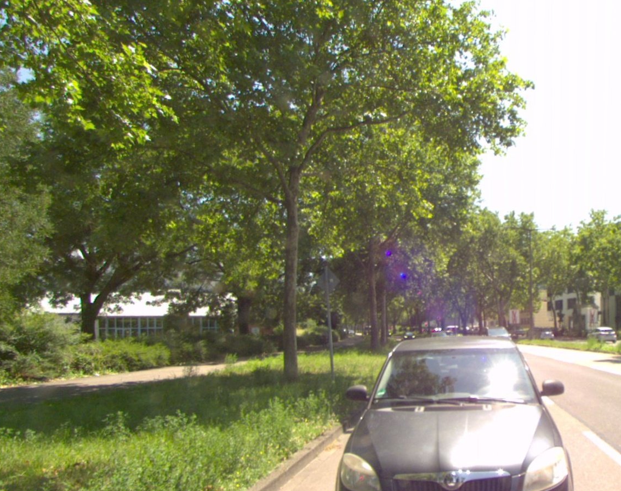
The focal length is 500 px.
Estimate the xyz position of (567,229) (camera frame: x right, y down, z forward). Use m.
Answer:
(34.79, -2.95, 62.66)

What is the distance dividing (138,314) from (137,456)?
56.8 m

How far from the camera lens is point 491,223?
4857 centimetres

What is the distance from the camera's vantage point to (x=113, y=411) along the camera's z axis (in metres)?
10.8

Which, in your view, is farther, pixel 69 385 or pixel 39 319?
pixel 39 319

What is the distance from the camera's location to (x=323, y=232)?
1795cm

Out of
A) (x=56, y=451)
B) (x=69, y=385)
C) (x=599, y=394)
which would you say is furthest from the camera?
(x=69, y=385)

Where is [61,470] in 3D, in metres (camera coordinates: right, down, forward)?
(-2.59, 2.49, 6.16)

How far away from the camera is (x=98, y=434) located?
7.73 m

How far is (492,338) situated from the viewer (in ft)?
108

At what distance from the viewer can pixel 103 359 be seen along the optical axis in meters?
20.2

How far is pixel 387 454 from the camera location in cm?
308

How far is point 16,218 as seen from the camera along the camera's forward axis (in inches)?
697

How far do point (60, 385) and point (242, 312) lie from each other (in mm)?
23776

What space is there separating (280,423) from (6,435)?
3.87 metres

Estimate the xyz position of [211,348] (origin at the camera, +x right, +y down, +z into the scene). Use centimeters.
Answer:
(-450, 518, 2690)

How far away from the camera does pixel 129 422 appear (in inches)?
344

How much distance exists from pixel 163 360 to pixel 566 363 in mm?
16763

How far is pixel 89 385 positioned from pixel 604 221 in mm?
60138

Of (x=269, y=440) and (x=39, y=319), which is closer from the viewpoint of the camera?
(x=269, y=440)

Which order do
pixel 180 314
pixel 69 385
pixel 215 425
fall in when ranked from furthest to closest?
pixel 180 314, pixel 69 385, pixel 215 425

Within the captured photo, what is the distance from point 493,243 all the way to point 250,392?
41.5 m

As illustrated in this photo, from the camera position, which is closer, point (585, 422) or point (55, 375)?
point (585, 422)
